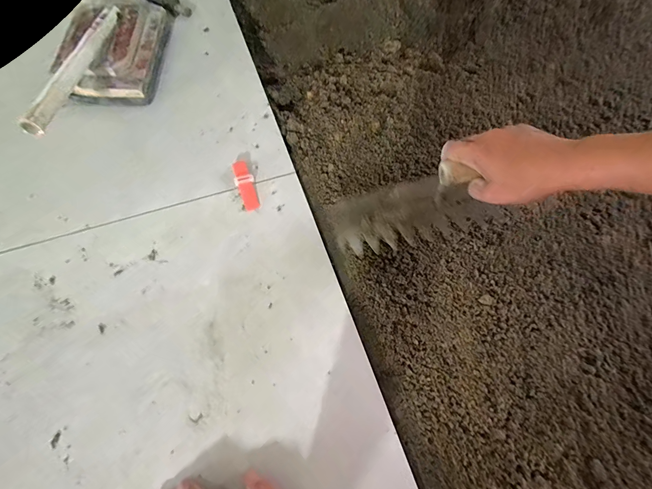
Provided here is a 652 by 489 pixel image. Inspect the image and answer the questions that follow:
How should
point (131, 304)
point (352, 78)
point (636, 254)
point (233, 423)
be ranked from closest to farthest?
point (233, 423), point (131, 304), point (636, 254), point (352, 78)

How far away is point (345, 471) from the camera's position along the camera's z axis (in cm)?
38.2

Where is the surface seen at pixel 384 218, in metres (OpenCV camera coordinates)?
(0.080, -0.036, 0.449)

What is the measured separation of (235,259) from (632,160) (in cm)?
44.6

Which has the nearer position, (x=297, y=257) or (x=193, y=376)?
(x=193, y=376)

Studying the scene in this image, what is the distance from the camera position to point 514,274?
489 mm

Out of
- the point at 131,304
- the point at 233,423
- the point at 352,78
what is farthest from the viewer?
the point at 352,78

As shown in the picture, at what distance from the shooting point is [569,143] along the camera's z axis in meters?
0.33

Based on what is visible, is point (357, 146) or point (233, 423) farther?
point (357, 146)

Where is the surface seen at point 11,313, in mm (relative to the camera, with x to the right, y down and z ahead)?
(-414, 90, 436)

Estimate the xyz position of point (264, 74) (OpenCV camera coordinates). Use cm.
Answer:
(-12.9, -35.7, 69.4)

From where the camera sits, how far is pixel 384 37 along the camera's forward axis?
73.3 cm

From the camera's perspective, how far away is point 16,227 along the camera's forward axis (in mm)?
489

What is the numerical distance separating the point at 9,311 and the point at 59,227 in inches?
4.98

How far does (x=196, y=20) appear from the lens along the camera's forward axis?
674mm

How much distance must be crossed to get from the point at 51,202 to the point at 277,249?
1.170ft

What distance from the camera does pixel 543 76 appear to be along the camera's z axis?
650 mm

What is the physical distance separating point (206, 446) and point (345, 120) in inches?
20.12

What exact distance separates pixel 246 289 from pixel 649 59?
935mm

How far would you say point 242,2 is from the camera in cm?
76.3

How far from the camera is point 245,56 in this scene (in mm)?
646

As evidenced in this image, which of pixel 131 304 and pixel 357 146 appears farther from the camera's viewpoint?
pixel 357 146

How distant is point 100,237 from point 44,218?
0.10 meters
